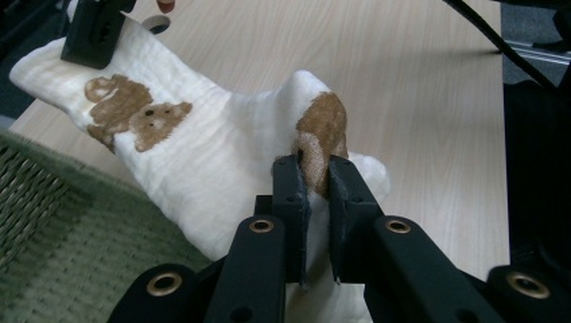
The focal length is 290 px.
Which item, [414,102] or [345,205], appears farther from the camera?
[414,102]

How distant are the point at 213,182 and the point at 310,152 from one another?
6.4 centimetres

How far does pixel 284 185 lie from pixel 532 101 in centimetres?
54.3

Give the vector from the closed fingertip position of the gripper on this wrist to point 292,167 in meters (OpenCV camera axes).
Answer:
(-0.007, -0.005, -0.013)

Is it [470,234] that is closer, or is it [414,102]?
[470,234]

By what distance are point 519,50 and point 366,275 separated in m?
1.752

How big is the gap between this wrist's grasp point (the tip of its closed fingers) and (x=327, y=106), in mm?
31

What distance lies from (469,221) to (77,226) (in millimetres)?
409

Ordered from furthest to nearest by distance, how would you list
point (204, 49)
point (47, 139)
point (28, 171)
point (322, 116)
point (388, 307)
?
1. point (204, 49)
2. point (47, 139)
3. point (28, 171)
4. point (322, 116)
5. point (388, 307)

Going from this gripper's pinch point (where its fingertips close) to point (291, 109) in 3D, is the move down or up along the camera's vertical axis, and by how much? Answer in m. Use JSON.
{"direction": "up", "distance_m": 0.030}

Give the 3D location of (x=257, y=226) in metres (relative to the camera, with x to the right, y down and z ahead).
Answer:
(-0.007, 0.016, 0.074)

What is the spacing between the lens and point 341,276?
0.083 metres

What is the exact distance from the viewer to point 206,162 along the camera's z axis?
160 millimetres

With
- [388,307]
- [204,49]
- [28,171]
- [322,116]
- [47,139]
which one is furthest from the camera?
[204,49]

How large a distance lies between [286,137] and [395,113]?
281 mm

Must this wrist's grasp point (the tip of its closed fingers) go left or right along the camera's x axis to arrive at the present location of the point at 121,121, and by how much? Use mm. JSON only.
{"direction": "left", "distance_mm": 107}

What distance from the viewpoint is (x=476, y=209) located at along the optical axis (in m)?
0.305

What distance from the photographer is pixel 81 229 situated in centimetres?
30.5

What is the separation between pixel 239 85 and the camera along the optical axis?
0.399 metres

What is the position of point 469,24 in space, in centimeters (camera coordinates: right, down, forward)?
(27.5, -20.6, 43.5)

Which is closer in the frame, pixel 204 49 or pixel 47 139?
pixel 47 139

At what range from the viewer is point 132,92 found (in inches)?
7.28

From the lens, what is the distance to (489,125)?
35.2cm

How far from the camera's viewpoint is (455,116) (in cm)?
35.9

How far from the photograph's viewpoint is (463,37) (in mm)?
423

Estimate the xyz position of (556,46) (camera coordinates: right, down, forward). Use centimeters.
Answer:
(125.3, -53.4, 134.5)

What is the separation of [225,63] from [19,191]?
0.278 metres
